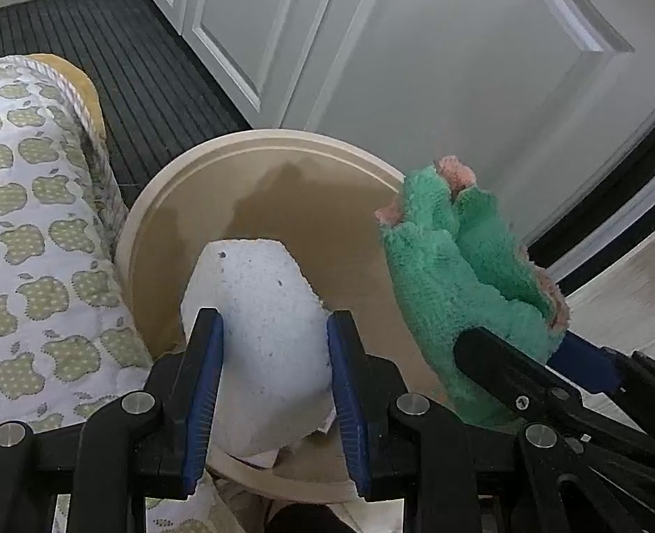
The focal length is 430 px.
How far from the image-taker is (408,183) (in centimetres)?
18.8

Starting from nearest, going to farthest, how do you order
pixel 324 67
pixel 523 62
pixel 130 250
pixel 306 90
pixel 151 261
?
1. pixel 130 250
2. pixel 151 261
3. pixel 523 62
4. pixel 324 67
5. pixel 306 90

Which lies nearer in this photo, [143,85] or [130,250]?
[130,250]

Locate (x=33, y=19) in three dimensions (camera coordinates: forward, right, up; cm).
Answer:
(86.9, -82.6, 69.2)

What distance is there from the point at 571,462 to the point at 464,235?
0.127 m

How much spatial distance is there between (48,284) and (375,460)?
5.46 inches

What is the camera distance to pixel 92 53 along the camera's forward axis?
88.3 centimetres

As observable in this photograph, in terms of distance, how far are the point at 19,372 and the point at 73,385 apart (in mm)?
22

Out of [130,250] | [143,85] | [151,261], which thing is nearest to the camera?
[130,250]

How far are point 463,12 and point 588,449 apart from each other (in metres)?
0.477

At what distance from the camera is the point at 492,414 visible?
0.158 metres

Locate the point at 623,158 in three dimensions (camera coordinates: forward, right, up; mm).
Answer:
(355, 307, 98)

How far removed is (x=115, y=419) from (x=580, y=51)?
1.534 ft

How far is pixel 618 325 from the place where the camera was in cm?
36.4

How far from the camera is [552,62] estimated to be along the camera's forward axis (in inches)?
14.56

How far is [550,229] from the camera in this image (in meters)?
0.458

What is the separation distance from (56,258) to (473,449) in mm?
159

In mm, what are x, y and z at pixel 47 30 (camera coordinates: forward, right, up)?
(870, -759, 639)

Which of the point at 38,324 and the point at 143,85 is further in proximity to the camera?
the point at 143,85

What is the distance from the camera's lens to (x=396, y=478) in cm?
6.8

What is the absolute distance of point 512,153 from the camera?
0.458 metres

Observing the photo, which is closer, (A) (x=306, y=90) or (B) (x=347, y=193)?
(B) (x=347, y=193)

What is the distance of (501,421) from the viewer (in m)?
0.155
